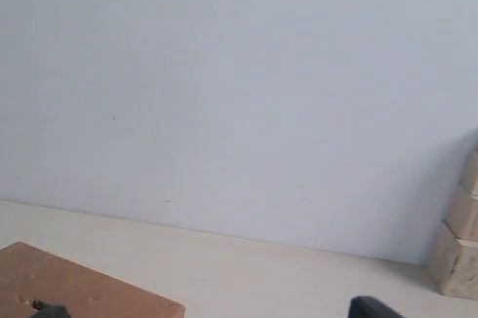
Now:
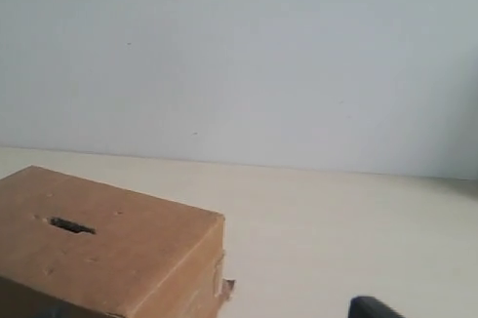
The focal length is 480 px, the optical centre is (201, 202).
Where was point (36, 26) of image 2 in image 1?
[31, 96]
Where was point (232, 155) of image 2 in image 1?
[201, 224]
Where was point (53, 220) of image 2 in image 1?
[34, 303]
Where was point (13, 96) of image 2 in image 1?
[2, 154]
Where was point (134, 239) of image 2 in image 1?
out of view
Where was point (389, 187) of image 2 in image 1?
[339, 266]
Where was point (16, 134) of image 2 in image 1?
[1, 188]
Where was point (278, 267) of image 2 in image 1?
out of view
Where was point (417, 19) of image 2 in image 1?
[368, 125]
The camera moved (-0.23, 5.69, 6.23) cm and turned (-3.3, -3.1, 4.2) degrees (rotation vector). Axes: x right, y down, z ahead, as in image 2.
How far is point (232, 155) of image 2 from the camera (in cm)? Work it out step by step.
Match in image 1: (201, 224)
Lens distortion: small
With the camera's turn undone = (201, 224) rotated by (3.3, 3.1, -4.2) degrees = (228, 195)
Disparity in y = 195 - 155 = 40 px
Pixels from centre = 195 - 202 = -7 px
Depth = (focal length × move down - pixels from centre × move ahead) / disparity = (480 × 5.69 - (-7) × 6.23) / 40 = (2731.2 - (-43.61)) / 40 = 2774.81 / 40 = 69.4 cm
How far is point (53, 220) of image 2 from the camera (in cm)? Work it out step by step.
Match in image 1: (34, 303)
Lens distortion: small
With the camera's turn undone = (34, 303) rotated by (3.3, 3.1, -4.2) degrees = (71, 284)
Disparity in y = 284 - 220 = 64 px
Pixels from centre = 284 - 202 = 82 px
Depth = (focal length × move down - pixels from centre × move ahead) / disparity = (480 × 5.69 - 82 × 6.23) / 64 = (2731.2 - 510.86) / 64 = 2220.34 / 64 = 34.7 cm
